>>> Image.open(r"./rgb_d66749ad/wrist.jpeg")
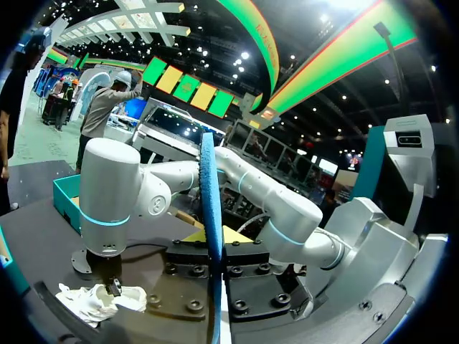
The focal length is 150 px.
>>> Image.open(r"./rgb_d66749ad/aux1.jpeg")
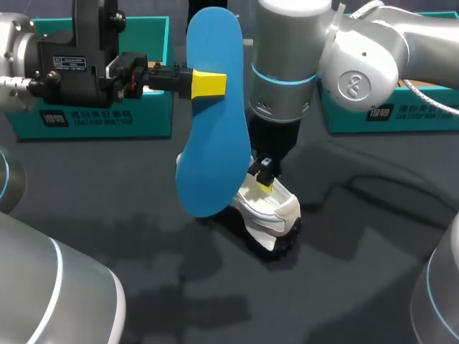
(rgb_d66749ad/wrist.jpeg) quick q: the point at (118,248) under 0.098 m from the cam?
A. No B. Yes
A. No

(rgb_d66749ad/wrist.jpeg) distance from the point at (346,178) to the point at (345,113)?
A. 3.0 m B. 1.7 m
A. 3.0 m

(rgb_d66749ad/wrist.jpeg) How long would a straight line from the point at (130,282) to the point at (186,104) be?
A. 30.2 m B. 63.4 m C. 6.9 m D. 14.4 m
C. 6.9 m

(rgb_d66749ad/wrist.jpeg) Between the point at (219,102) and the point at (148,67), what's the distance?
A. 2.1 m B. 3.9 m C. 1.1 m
B. 3.9 m

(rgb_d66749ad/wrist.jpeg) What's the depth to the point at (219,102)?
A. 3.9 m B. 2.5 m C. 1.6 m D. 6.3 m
D. 6.3 m

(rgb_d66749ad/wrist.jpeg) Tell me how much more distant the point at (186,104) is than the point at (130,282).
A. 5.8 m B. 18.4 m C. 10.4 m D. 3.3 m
A. 5.8 m

